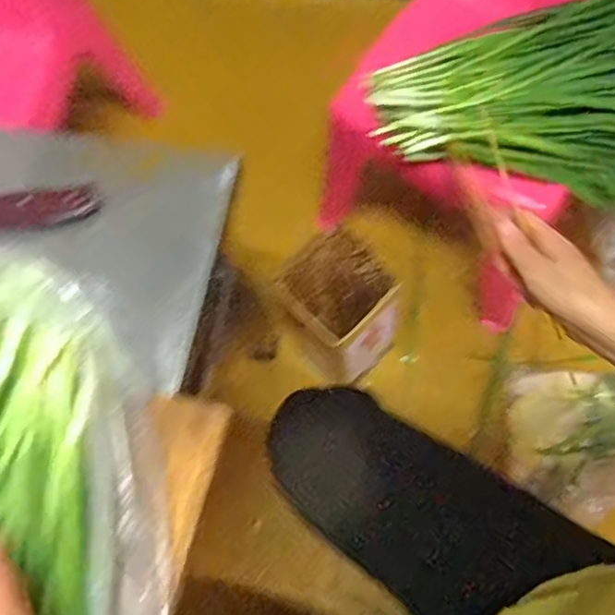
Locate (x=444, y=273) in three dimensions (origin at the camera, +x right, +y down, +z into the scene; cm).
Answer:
(23.8, -5.9, 104.6)

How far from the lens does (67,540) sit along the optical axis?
15.93 inches

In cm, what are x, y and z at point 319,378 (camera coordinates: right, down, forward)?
(2.4, 11.8, 105.6)

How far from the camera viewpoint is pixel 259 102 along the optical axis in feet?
5.407

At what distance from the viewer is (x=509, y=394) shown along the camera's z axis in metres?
0.919

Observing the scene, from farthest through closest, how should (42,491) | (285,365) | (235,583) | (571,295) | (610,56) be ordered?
1. (285,365)
2. (235,583)
3. (610,56)
4. (571,295)
5. (42,491)

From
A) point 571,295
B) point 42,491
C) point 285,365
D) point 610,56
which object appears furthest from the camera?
point 285,365

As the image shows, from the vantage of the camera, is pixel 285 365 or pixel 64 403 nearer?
pixel 64 403

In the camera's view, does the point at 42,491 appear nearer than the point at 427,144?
Yes

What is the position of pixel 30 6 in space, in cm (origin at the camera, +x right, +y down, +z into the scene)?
(-39.2, -43.2, 90.9)

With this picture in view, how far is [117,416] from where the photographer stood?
0.438 metres

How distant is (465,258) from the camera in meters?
1.017

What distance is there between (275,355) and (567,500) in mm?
494

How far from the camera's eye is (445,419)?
3.053 feet

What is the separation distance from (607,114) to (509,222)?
0.979ft

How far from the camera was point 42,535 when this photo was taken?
1.309 feet

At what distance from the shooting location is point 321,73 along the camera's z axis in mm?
1475

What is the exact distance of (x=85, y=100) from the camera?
104.4cm

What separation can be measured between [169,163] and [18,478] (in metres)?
0.847

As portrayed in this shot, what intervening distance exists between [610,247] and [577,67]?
0.304 meters

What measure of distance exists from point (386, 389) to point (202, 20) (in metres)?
1.072

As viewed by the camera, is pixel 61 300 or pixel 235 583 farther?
pixel 235 583

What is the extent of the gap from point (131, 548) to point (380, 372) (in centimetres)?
58.0
